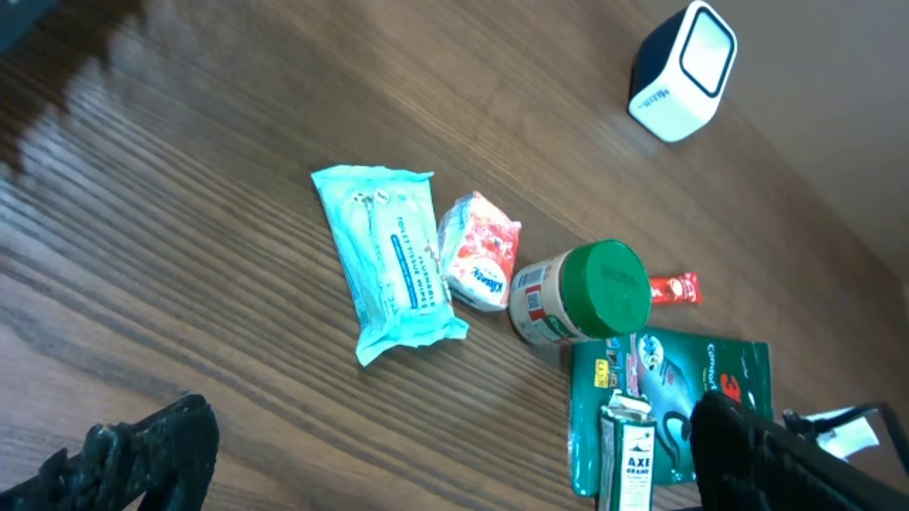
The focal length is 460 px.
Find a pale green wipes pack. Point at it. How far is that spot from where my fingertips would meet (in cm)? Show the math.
Where the fingertips would meet: pixel (450, 419), depth ≈ 9.5 cm
Pale green wipes pack: pixel (377, 198), depth ≈ 29.2 cm
Forward = object depth - fingertip depth = 29.2 - 9.5 = 19.7 cm
Right of the fingertips ≈ -4.9 cm
Down from the fingertips ≈ -7.1 cm
Total distance = √(forward² + right² + down²) = √(19.7² + (-4.9)² + (-7.1)²) = 21.5 cm
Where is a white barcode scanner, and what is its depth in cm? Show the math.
Location: (686, 54)
Opposite edges: (638, 55), (724, 85)
Size in pixels = √((724 - 638)² + (85 - 55)²) = 91 px
Real size ≈ 10.0 cm
Distance from the camera = focal length · real size / size in pixels = 460 · 10.0 / 91 = 50.5 cm
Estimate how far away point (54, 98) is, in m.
0.239
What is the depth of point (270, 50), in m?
0.310
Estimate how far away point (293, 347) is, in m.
0.271
